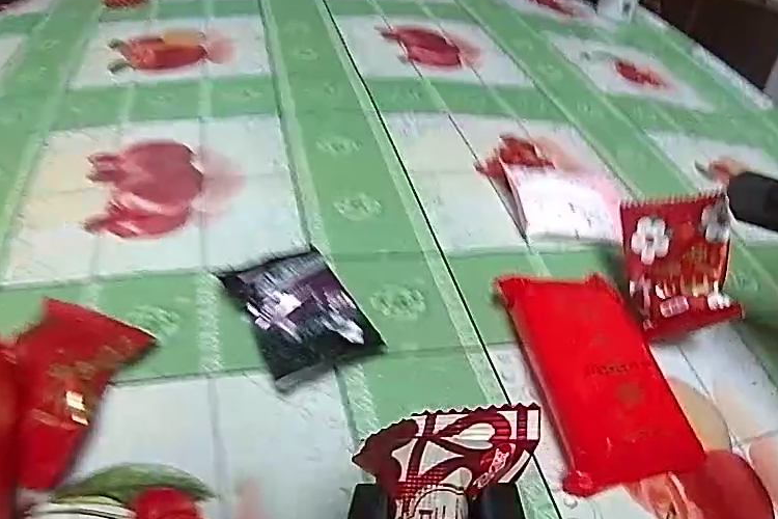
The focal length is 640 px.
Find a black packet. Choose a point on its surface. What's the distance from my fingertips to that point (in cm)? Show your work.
Where the fingertips would meet: at (430, 504), depth ≈ 13.1 cm
Black packet: at (299, 317), depth ≈ 23.1 cm
Forward = object depth - fingertip depth = 23.1 - 13.1 = 10.0 cm
Right of the fingertips ≈ -4.8 cm
Down from the fingertips ≈ -4.2 cm
Total distance = sqrt(forward^2 + right^2 + down^2) = sqrt(10.0^2 + (-4.8)^2 + (-4.2)^2) = 11.9 cm
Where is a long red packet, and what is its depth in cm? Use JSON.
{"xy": [600, 384], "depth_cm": 23.2}
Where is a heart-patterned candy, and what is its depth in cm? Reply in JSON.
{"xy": [439, 488], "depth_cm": 12.2}
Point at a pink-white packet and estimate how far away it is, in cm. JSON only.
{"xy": [563, 202], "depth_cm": 31.9}
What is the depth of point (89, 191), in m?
0.279
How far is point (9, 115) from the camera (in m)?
0.319
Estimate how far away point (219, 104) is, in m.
0.357
